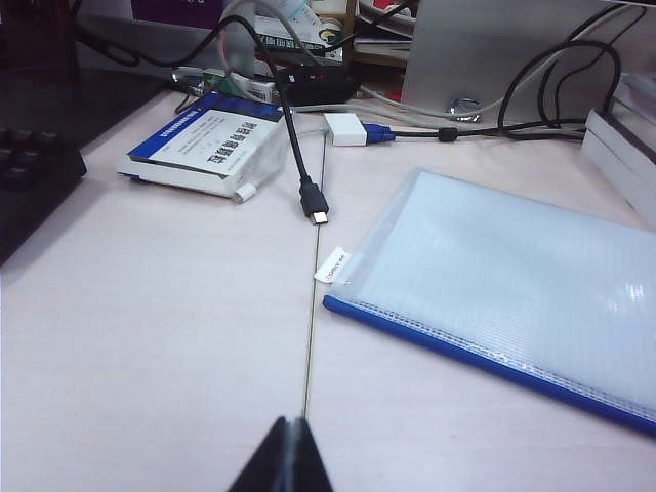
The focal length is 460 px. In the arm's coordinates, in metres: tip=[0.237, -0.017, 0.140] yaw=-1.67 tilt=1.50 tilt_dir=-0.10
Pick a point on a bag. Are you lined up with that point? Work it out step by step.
Bag: pixel (513, 288)
Spot straight below the gripper: below the picture
Error right in the picture ≈ 0.147 m
Error up in the picture ≈ 0.218 m
Picture right, in the arm's axes = (cos(yaw), sin(yaw)) = (cos(-1.67), sin(-1.67)) = (-0.099, -0.995)
Picture up, in the arm's axes = (-sin(yaw), cos(yaw)) = (0.995, -0.099)
Move = error right · picture right + error up · picture up = 0.147 · (-0.099, -0.995) + 0.218 · (0.995, -0.099) = (0.202, -0.168) m
Target = tip + move = (0.237, -0.017) + (0.202, -0.168) = (0.439, -0.185) m
Distance to move = √(0.202² + (-0.168)²) = 0.263 m
Lined up (within 0.02 m)? 0.263 ≥ 0.02, so no
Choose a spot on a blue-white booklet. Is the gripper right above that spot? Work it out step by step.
Blue-white booklet: pixel (206, 144)
Spot straight below the gripper: below the picture
Error right in the picture ≈ -0.111 m
Error up in the picture ≈ 0.355 m
Picture right, in the arm's axes = (cos(yaw), sin(yaw)) = (cos(-1.67), sin(-1.67)) = (-0.099, -0.995)
Picture up, in the arm's axes = (-sin(yaw), cos(yaw)) = (0.995, -0.099)
Move = error right · picture right + error up · picture up = -0.111 · (-0.099, -0.995) + 0.355 · (0.995, -0.099) = (0.364, 0.075) m
Target = tip + move = (0.237, -0.017) + (0.364, 0.075) = (0.601, 0.058) m
Distance to move = √(0.364² + 0.075²) = 0.372 m
Lined up (within 0.02 m)? 0.372 ≥ 0.02, so no
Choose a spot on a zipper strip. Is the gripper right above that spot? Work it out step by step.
Zipper strip: pixel (482, 354)
Spot straight below the gripper: below the picture
Error right in the picture ≈ 0.104 m
Error up in the picture ≈ 0.144 m
Picture right, in the arm's axes = (cos(yaw), sin(yaw)) = (cos(-1.67), sin(-1.67)) = (-0.099, -0.995)
Picture up, in the arm's axes = (-sin(yaw), cos(yaw)) = (0.995, -0.099)
Move = error right · picture right + error up · picture up = 0.104 · (-0.099, -0.995) + 0.144 · (0.995, -0.099) = (0.133, -0.118) m
Target = tip + move = (0.237, -0.017) + (0.133, -0.118) = (0.370, -0.135) m
Distance to move = √(0.133² + (-0.118)²) = 0.178 m
Lined up (within 0.02 m)? 0.178 ≥ 0.02, so no
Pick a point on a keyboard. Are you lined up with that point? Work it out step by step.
Keyboard: pixel (31, 185)
Spot straight below the gripper: below the picture
Error right in the picture ≈ -0.206 m
Error up in the picture ≈ 0.242 m
Picture right, in the arm's axes = (cos(yaw), sin(yaw)) = (cos(-1.67), sin(-1.67)) = (-0.099, -0.995)
Picture up, in the arm's axes = (-sin(yaw), cos(yaw)) = (0.995, -0.099)
Move = error right · picture right + error up · picture up = -0.206 · (-0.099, -0.995) + 0.242 · (0.995, -0.099) = (0.261, 0.181) m
Target = tip + move = (0.237, -0.017) + (0.261, 0.181) = (0.498, 0.164) m
Distance to move = √(0.261² + 0.181²) = 0.318 m
Lined up (within 0.02 m)? 0.318 ≥ 0.02, so no
